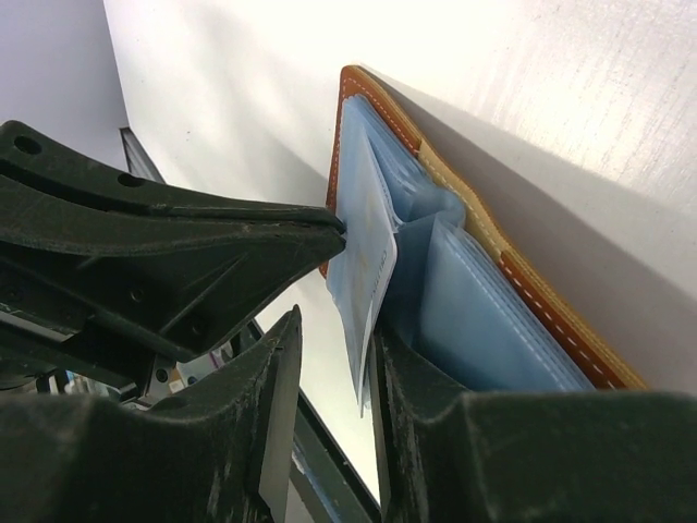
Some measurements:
Estimate the camera's range to the point at (17, 320). I need it in millimeters. Number only.
134

Could you check which is nearer to the camera, the point at (273, 248) or the point at (597, 166)?
point at (597, 166)

Please tell me the depth of the point at (584, 134) as seen from the camera. I need it in millimeters. Number only.
95

Distance from the point at (186, 295) to the point at (584, 134) in millimeters? Number only.
144

Would the point at (3, 196) be more than 63 millimetres from the camera in this shot? Return a boolean.
true

In this picture, how far from the camera is the point at (223, 52) in millimeters? Number only.
240

Length of the straight line joining the point at (273, 248) and the point at (17, 320) in millimeters? Number only.
85

What's the distance from my viewpoint to the point at (186, 295) in millimeters? Number only.
168

